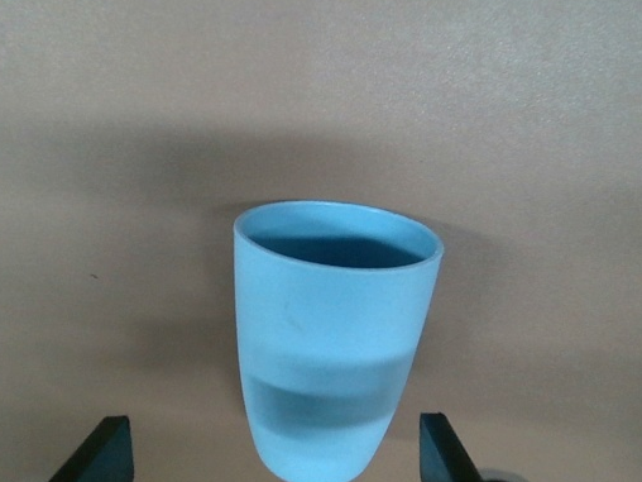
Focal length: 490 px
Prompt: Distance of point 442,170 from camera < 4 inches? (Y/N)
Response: N

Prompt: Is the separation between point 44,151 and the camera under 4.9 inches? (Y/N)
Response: N

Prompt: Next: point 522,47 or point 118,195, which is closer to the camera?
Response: The closer one is point 522,47.

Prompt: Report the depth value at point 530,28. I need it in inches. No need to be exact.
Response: Close to 8 inches.

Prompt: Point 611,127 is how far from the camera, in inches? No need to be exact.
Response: It's about 8 inches away.

